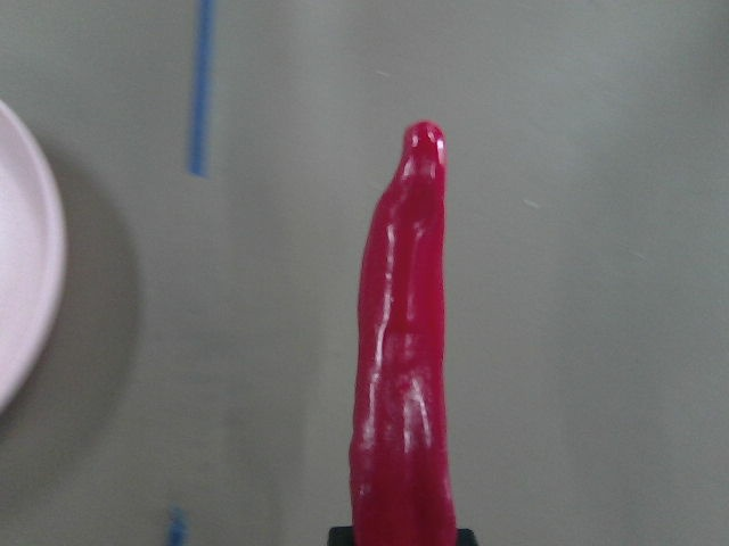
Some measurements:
Kindly provide the distance between the surface at x=257, y=40 and the surface at x=357, y=84. I need it in millimeters.
=> 65
What's the depth to the surface at x=257, y=40? I need it in millimeters.
=> 310
Depth estimate for the surface at x=359, y=71, please. I need it in millimeters.
=> 307
In this image, which is closer: the surface at x=357, y=84 or the surface at x=607, y=512?
=> surface at x=607, y=512
I need the actual distance from the surface at x=359, y=71 to the surface at x=271, y=167, not the on-screen one. I need it in millimeters.
=> 79
What's the range from the camera to the surface at x=271, y=167? I need it in millimeters.
=> 288
How much distance separates the camera from the surface at x=206, y=402? I need it in millimeters.
=> 252
